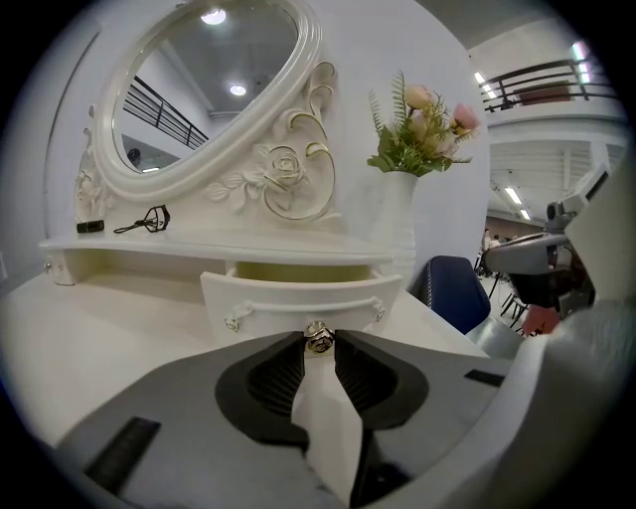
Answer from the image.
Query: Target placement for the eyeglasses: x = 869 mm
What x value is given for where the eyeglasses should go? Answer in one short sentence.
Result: The eyeglasses should go at x = 869 mm.
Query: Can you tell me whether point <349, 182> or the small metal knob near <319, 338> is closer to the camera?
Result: small metal knob near <319, 338>
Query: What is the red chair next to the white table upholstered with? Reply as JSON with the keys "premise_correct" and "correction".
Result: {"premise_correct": false, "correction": "The chair next to the white table is dark blue, not red."}
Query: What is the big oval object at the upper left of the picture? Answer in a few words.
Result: A mirror
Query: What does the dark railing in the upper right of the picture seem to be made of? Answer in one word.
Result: Metal
